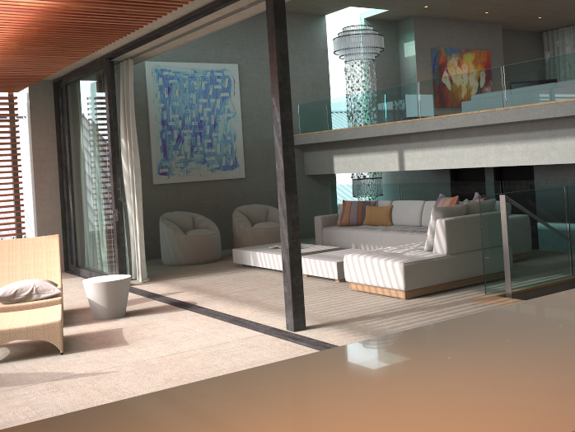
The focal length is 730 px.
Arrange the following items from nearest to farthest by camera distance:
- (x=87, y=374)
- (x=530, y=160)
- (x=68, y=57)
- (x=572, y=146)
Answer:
(x=87, y=374) → (x=68, y=57) → (x=572, y=146) → (x=530, y=160)

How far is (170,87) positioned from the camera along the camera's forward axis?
40.5ft

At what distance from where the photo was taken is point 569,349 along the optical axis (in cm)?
178

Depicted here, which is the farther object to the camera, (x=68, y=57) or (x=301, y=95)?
(x=301, y=95)

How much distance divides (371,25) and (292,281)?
8.86m

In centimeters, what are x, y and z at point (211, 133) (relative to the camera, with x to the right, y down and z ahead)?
(-133, -144, 1279)

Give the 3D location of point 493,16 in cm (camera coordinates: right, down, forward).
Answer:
(441, -425, 1507)

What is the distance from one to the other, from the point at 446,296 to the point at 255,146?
22.1 feet

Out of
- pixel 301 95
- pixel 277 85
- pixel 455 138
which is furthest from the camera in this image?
pixel 301 95

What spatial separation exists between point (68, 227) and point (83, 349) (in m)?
5.55

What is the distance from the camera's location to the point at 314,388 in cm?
164

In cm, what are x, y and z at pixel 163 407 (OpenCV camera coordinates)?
(-26, 40, 161)

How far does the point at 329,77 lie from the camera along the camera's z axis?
14.1m

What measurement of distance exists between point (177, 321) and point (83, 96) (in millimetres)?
4447

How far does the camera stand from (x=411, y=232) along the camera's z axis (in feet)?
31.8

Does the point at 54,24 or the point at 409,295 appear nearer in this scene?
the point at 54,24

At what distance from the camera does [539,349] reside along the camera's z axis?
1800 mm

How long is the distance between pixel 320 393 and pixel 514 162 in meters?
8.49

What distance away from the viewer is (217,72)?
12.8 meters

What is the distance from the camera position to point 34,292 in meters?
7.25

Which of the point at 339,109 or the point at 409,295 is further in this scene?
the point at 339,109

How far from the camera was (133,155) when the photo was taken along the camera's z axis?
378 inches

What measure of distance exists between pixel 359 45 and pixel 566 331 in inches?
477
